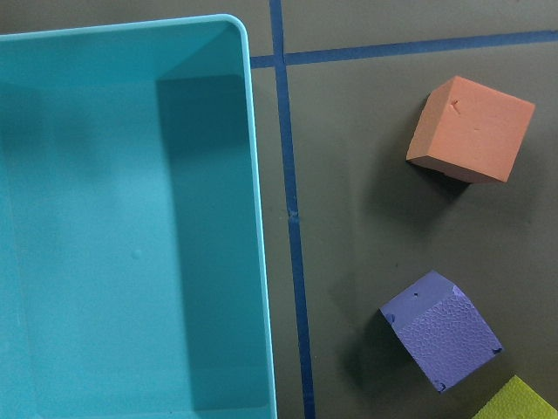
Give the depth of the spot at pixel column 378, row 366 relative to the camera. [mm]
371 mm
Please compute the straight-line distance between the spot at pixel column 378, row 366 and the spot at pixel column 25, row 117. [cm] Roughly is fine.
39 cm
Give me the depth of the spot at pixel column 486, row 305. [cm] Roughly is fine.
37 cm
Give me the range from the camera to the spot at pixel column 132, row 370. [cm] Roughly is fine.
37 cm
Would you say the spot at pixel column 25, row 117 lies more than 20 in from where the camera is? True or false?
False
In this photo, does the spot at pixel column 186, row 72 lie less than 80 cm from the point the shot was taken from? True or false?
True
